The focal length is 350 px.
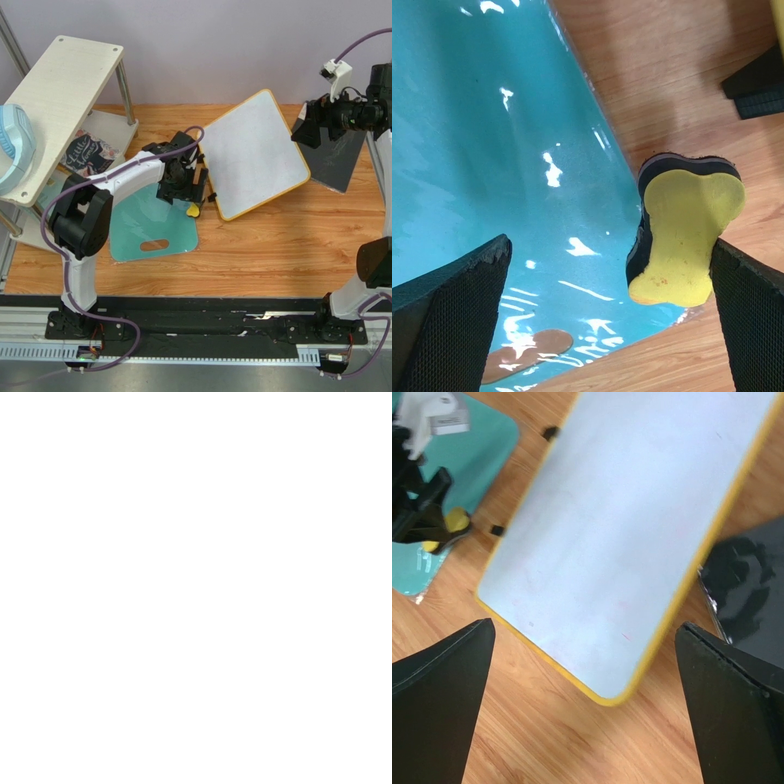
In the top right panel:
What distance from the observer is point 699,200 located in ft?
0.41

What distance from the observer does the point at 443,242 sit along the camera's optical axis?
7.30 inches

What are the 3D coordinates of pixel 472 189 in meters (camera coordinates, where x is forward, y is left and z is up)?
(0.170, 0.054, 0.003)

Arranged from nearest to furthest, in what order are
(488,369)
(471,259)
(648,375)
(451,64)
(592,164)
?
1. (471,259)
2. (451,64)
3. (592,164)
4. (488,369)
5. (648,375)

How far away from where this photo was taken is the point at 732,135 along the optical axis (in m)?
0.17

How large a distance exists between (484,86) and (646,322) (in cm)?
18.2

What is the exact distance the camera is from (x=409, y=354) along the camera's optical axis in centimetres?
7.7

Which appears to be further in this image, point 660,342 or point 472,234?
point 660,342

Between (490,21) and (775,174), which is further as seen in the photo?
(775,174)

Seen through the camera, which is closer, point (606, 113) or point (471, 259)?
point (471, 259)

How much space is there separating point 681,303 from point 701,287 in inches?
0.49

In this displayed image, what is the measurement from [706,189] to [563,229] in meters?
0.09

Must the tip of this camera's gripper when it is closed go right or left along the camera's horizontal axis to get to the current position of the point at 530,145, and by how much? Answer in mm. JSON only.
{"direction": "left", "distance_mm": 35}

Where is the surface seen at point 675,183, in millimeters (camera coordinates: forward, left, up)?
(124, -31, 4)

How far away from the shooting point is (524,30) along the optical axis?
13.6 cm

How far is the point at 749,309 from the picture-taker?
102 mm

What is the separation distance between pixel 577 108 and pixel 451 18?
0.186ft

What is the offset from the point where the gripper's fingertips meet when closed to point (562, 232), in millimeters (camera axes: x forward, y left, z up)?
(42, 22, 1)

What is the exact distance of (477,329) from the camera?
11.5cm

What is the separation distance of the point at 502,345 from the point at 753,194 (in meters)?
0.18

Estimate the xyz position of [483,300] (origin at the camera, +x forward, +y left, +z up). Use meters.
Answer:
(0.120, 0.035, -0.035)

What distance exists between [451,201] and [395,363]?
108 mm

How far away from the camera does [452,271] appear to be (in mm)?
104

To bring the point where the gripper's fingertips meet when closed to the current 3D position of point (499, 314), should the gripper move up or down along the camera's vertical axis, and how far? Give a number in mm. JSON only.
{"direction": "down", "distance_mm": 52}

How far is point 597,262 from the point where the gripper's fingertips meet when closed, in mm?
60

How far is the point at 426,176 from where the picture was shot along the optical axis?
164mm

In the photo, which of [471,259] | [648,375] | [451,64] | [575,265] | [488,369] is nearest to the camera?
[471,259]
